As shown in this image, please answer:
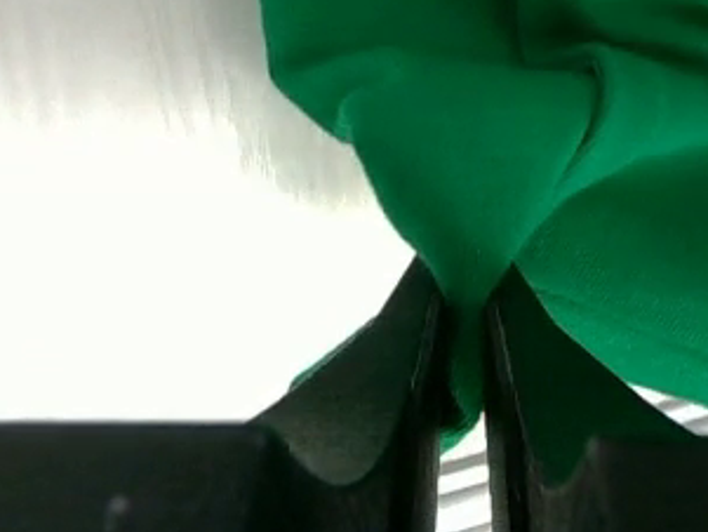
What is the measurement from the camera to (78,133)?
6.74 inches

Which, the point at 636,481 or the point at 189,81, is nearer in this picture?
the point at 636,481

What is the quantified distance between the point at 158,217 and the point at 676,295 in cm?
10.2

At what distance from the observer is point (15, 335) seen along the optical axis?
20.5 centimetres

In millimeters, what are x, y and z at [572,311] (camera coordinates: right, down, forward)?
(37, 8, 155)

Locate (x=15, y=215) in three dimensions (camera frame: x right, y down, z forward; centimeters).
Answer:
(-6.3, -1.0, 18.2)

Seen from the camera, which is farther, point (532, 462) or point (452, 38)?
point (452, 38)

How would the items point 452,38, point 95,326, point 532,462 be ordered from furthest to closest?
point 95,326 > point 452,38 > point 532,462

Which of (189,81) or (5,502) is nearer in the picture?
(5,502)

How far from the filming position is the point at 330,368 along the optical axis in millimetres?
98

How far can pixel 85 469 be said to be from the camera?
0.118 feet

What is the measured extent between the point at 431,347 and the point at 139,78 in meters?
0.087

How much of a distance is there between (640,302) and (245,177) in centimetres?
8.3

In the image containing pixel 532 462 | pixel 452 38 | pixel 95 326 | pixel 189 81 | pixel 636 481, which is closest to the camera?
pixel 636 481

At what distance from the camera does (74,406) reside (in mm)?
226

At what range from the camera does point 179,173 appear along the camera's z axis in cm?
18.3

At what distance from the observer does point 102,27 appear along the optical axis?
0.156 metres

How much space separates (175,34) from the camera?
160 millimetres

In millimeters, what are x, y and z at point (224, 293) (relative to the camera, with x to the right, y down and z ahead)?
(-28, 5, 211)

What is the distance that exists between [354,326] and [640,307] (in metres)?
0.097

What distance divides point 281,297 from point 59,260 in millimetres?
49

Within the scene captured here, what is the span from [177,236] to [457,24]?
78 millimetres

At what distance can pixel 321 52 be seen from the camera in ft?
0.493
